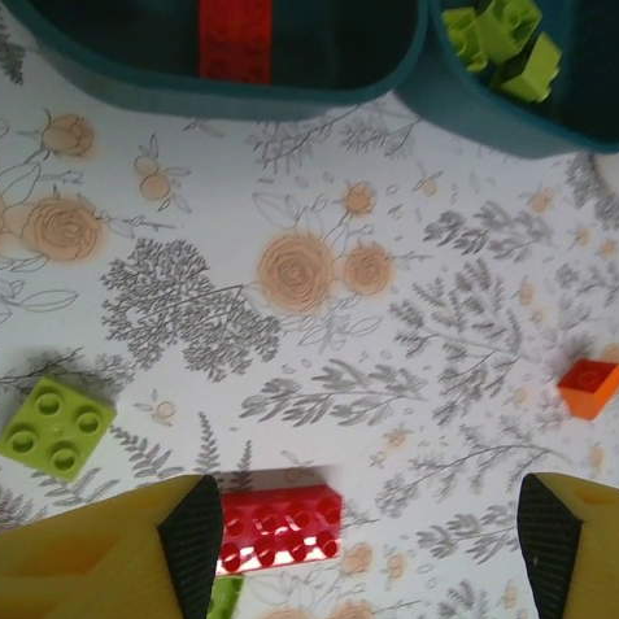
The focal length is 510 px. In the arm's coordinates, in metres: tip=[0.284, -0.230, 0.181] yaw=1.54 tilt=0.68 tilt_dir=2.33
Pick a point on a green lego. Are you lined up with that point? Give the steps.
Green lego: at (53, 434)
Where the gripper would land, going straight down: (195, 390)
Offset right in the picture ≈ -0.058 m
Offset up in the picture ≈ -0.010 m
Picture right, in the arm's axes = (cos(yaw), sin(yaw)) = (cos(1.54), sin(1.54)) = (0.031, 1.000)
Picture up, in the arm's axes = (-sin(yaw), cos(yaw)) = (-1.000, 0.031)
Move = offset right × picture right + offset up × picture up = -0.058 × (0.031, 1.000) + (-0.010) × (-1.000, 0.031) = (0.008, -0.058) m
New position = tip + move = (0.284, -0.230) + (0.008, -0.058) = (0.292, -0.288) m
Distance to move = √(0.008² + (-0.058)²) = 0.059 m
Lined up (within 0.02 m)? 0.059 ≥ 0.02, so no
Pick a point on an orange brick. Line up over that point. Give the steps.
Orange brick: at (591, 383)
Where the gripper would land, going straight down: (195, 390)
Offset right in the picture ≈ 0.248 m
Offset up in the picture ≈ -0.013 m
Picture right, in the arm's axes = (cos(yaw), sin(yaw)) = (cos(1.54), sin(1.54)) = (0.031, 1.000)
Picture up, in the arm's axes = (-sin(yaw), cos(yaw)) = (-1.000, 0.031)
Move = offset right × picture right + offset up × picture up = 0.248 × (0.031, 1.000) + (-0.013) × (-1.000, 0.031) = (0.021, 0.248) m
New position = tip + move = (0.284, -0.230) + (0.021, 0.248) = (0.305, 0.018) m
Distance to move = √(0.021² + 0.248²) = 0.249 m
Lined up before the move (within 0.02 m)? 0.249 ≥ 0.02, so no
